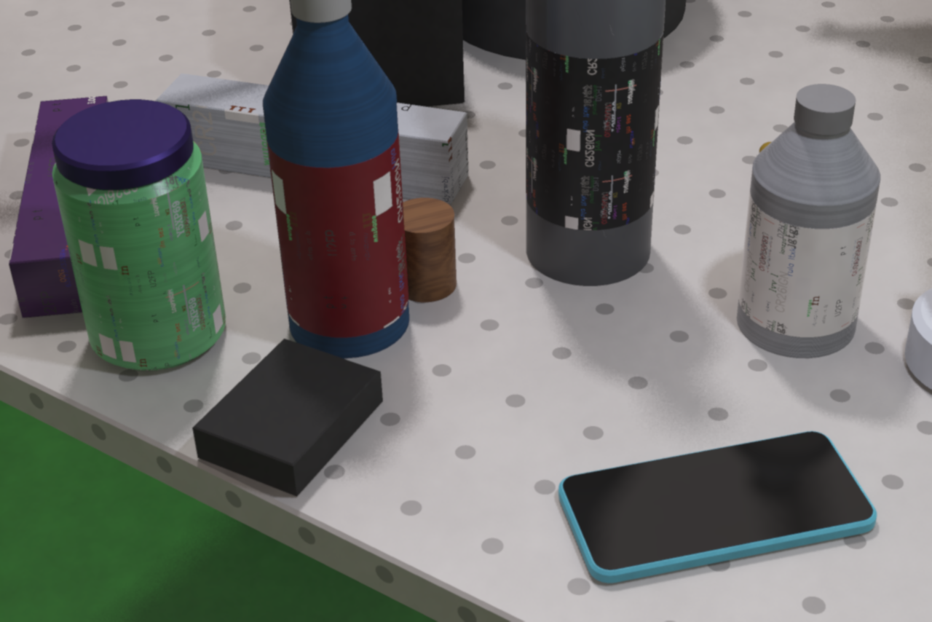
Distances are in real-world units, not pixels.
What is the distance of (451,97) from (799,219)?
352 mm

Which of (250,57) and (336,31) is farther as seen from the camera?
(250,57)

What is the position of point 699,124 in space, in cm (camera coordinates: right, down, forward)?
(16.1, -12.8, 104.3)

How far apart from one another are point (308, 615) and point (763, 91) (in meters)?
0.99

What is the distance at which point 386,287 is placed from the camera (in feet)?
2.73

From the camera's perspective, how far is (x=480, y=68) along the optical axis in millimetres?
1115

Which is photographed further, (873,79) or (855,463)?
(873,79)

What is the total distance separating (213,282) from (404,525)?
188mm

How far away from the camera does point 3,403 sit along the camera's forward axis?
2.15m

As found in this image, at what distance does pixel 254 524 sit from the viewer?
2.563 ft

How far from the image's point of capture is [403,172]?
965mm

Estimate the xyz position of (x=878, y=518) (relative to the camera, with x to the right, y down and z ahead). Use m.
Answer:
(0.201, 0.101, 0.740)

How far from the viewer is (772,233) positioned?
80.1 centimetres

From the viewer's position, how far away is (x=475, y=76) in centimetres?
110.7

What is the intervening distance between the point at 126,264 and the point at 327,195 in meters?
0.11

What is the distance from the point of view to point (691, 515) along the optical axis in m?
0.73

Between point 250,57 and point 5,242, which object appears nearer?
point 5,242

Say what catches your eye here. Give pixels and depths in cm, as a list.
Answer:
- cylinder (429, 249): 86.6 cm
- box (288, 416): 77.7 cm
